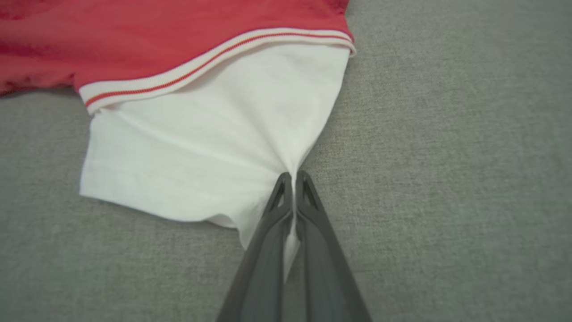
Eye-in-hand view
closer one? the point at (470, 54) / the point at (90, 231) The point at (90, 231).
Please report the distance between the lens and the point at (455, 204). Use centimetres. 9.1 centimetres.
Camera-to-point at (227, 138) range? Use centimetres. 11.2 centimetres.
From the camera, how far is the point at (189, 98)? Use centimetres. 12.3 centimetres.
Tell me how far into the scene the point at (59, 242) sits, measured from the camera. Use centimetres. 9.9 centimetres.
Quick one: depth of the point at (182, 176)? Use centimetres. 10.4 centimetres.
